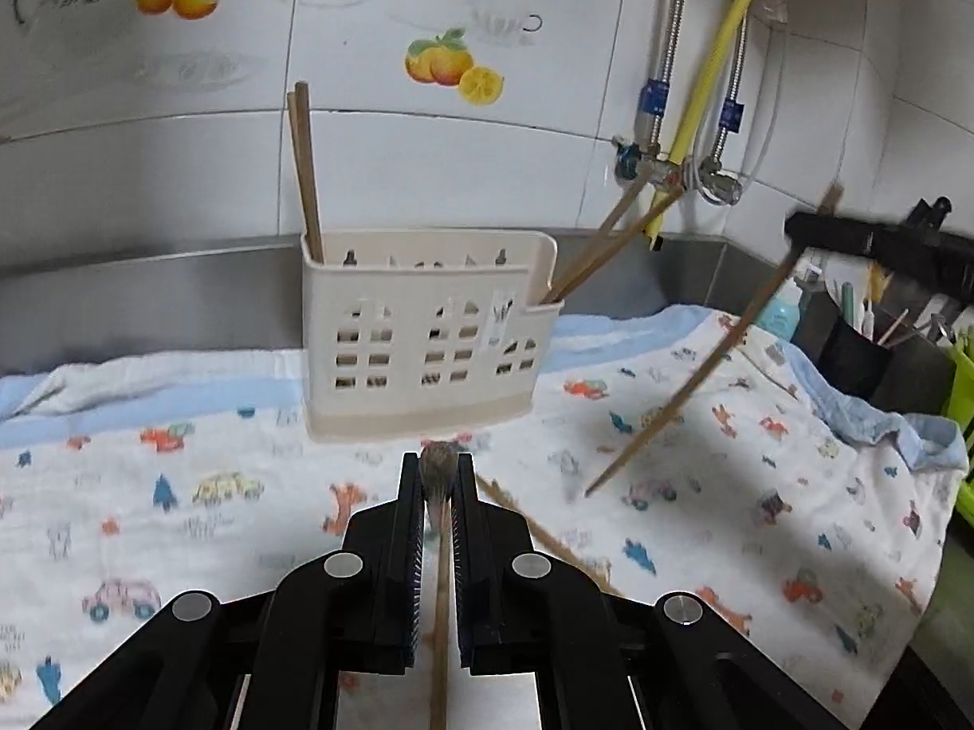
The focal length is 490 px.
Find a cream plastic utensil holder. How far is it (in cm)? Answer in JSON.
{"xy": [426, 346], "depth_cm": 33.8}
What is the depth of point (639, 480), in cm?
36.2
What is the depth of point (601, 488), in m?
0.352
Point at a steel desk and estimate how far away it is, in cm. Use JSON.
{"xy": [60, 298], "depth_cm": 30.8}
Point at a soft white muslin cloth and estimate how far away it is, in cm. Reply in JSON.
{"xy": [131, 531], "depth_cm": 25.3}
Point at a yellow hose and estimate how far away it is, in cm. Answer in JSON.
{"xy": [729, 27], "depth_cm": 39.5}
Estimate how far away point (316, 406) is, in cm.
34.7
